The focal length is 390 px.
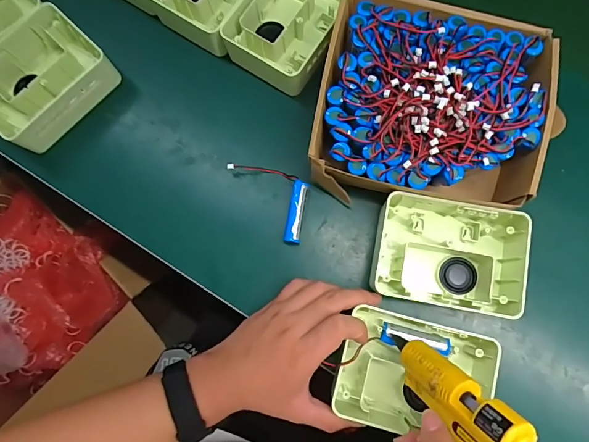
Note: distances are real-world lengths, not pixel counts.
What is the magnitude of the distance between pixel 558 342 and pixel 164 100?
51.9 centimetres

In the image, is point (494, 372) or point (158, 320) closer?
point (494, 372)

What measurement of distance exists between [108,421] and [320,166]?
0.952 ft

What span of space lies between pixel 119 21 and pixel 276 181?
291 millimetres

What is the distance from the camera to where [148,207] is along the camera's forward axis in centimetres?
46.4

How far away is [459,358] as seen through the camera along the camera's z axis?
0.41 m

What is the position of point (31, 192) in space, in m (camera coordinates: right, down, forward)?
(-0.580, -0.062, 0.857)

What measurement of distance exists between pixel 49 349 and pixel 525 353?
36.37 inches

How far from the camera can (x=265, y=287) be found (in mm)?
430

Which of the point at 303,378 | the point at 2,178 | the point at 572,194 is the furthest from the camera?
the point at 2,178

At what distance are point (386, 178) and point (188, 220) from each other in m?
0.23

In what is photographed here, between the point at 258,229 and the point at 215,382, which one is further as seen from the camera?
the point at 258,229

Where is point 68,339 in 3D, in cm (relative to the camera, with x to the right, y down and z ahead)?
(-49.5, 25.8, 85.1)

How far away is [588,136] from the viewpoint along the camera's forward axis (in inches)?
16.94

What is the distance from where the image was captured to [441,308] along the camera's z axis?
1.355 feet

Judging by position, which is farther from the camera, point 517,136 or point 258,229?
point 258,229

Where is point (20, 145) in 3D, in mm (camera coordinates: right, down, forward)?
(-306, -84, 435)

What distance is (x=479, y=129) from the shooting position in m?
0.37

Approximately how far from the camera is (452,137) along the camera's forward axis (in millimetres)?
365

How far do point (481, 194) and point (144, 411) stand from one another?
0.40 meters

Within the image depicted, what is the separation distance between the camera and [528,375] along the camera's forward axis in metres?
0.40

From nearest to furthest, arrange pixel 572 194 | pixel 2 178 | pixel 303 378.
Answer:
pixel 303 378 < pixel 572 194 < pixel 2 178

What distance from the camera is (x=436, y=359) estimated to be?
32.1 cm
